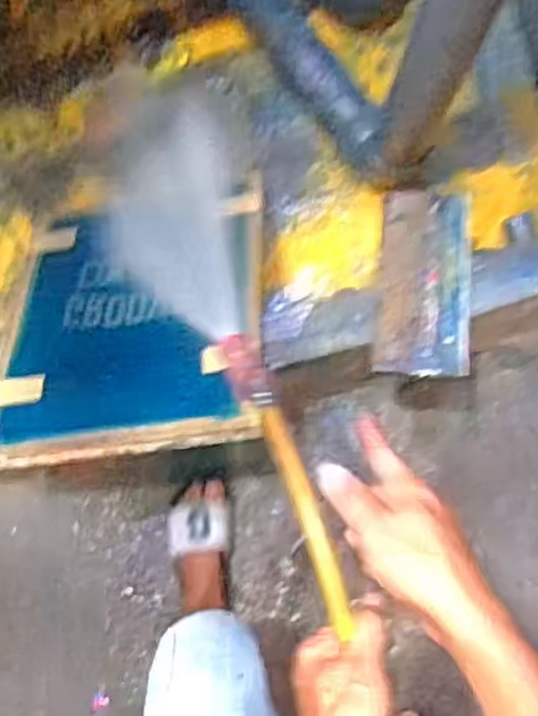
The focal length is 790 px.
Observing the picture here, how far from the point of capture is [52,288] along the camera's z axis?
120.1 cm

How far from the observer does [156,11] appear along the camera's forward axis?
147.5 centimetres

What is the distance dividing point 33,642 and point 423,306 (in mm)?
847

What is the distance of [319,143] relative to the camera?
144.3 cm

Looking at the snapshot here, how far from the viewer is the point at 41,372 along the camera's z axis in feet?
3.611

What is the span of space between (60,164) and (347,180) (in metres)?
0.529

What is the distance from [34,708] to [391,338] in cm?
86.0

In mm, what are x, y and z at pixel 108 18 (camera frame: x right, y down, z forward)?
(-286, -582, 1475)

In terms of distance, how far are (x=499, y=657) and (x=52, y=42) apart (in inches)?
53.84

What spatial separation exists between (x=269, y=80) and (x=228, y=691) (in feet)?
3.625

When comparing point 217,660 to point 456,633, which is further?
point 217,660

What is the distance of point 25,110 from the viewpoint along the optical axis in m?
1.451

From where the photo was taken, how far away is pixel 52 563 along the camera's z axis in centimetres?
130.7

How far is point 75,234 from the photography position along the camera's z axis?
4.235 feet

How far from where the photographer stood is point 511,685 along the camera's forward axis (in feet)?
1.364

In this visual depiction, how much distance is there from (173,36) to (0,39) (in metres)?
0.307

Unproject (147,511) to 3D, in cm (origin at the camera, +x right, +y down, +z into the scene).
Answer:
(-20.3, 25.7, 128.6)

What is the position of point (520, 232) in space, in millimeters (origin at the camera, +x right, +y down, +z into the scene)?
(398, -192, 1363)

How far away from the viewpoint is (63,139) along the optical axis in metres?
1.496
